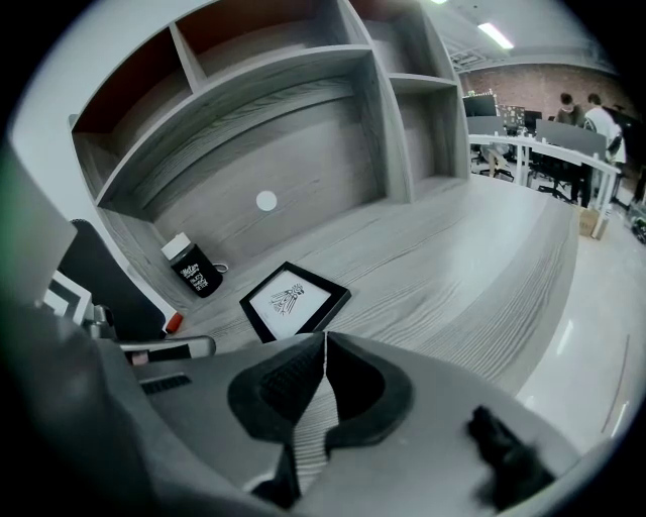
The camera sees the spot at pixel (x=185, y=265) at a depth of 270 millimeters.
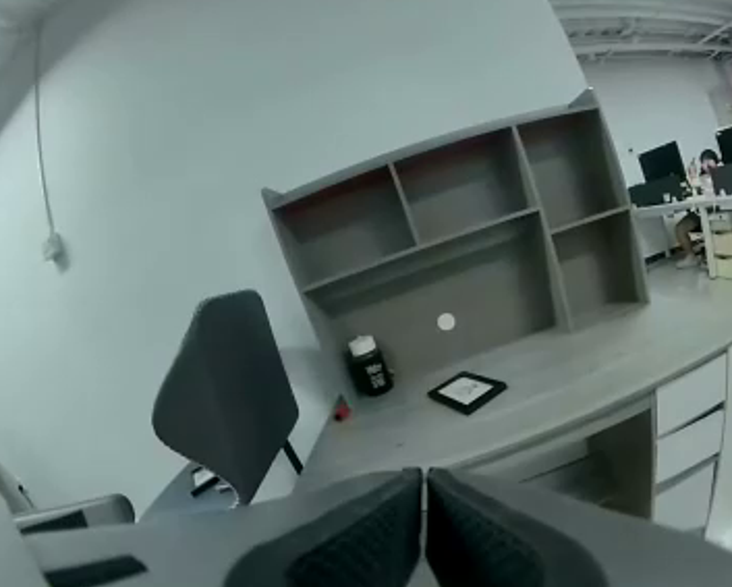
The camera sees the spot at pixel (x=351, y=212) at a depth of 857 millimeters.
